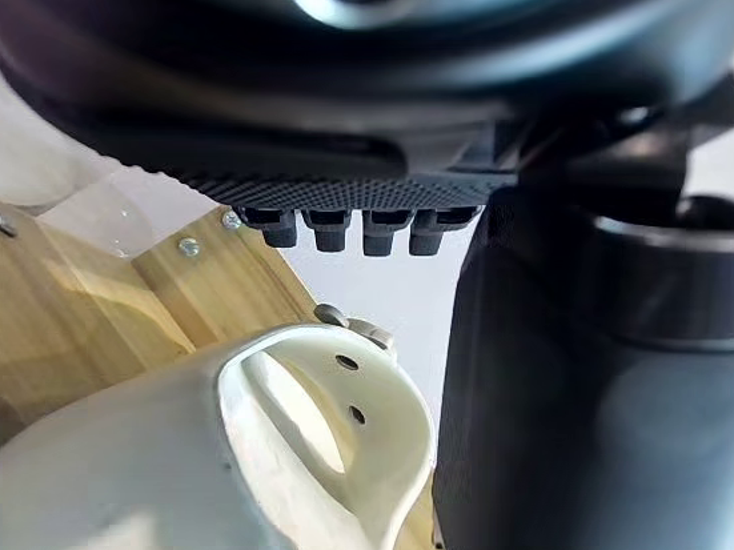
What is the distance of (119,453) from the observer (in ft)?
0.21

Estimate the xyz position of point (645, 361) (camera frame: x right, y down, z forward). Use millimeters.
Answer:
(29, 9, 41)

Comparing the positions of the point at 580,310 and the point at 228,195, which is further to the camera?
the point at 228,195

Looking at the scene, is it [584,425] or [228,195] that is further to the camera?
[228,195]

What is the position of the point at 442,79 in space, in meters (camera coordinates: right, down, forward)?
(0.009, -0.022, 0.046)

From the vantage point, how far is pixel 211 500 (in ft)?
0.20

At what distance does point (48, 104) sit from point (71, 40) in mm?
13

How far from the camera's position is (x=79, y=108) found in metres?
0.05

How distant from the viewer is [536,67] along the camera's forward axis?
0.04m

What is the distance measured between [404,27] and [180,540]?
74 millimetres

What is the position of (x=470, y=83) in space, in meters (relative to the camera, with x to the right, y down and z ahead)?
(0.012, -0.022, 0.047)

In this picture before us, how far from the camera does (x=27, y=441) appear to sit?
0.07m

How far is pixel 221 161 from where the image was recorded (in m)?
0.06

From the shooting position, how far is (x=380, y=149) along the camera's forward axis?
2.22 inches

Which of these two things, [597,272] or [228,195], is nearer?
[597,272]

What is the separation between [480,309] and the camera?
0.06 meters

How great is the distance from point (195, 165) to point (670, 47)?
0.06 m

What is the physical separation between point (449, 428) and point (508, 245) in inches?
1.17

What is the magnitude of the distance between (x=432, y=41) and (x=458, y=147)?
0.01 meters

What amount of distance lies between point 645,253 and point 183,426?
0.242 feet

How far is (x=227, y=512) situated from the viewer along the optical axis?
6.0 centimetres
